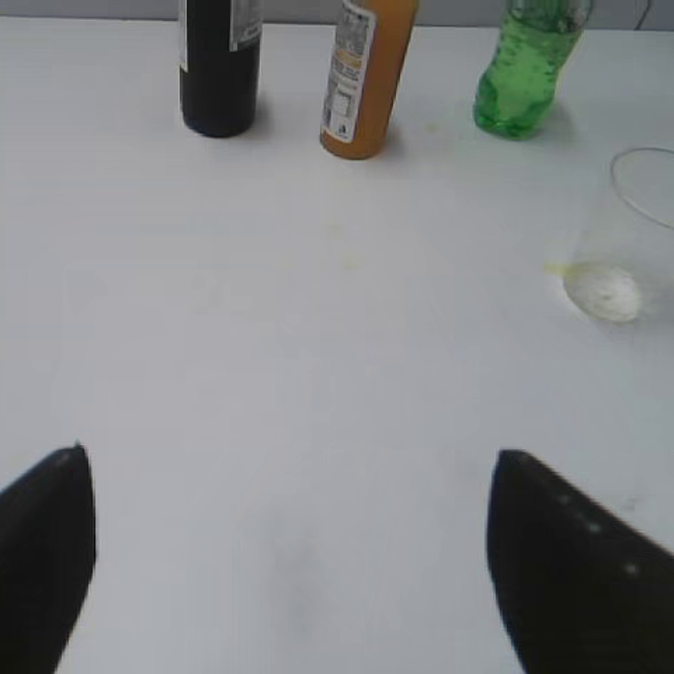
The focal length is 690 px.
required lateral move for the bottle seen at <374, 31>: right
the bottle seen at <374, 31> above/below tool axis (wrist cam) (cm; count up as positive): 8.2
the bottle seen at <374, 31> depth value (cm): 45.2
